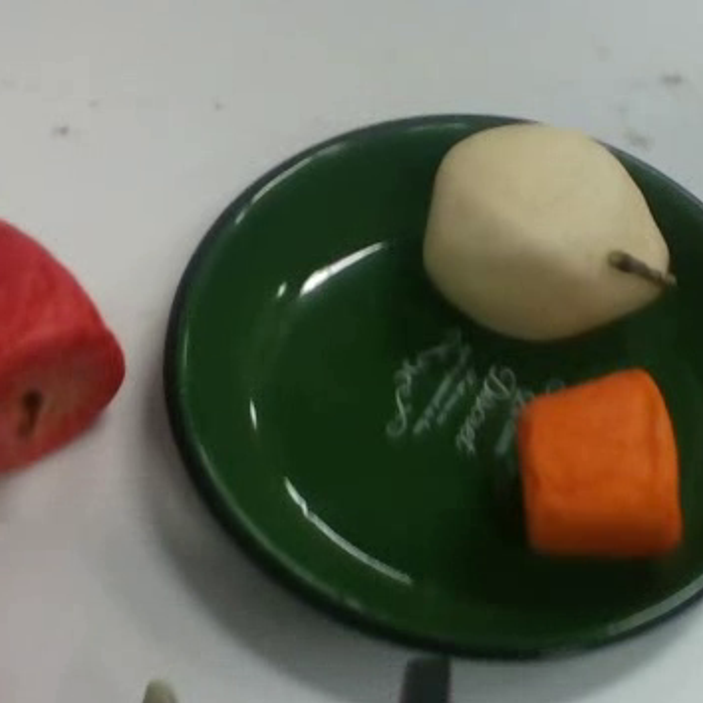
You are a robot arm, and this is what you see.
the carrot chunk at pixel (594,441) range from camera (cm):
38.2
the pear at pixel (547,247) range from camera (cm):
41.2
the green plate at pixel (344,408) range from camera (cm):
43.4
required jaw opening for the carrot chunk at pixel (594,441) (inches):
1.9
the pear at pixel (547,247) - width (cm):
7.9
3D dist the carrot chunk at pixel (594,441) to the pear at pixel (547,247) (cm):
7.6
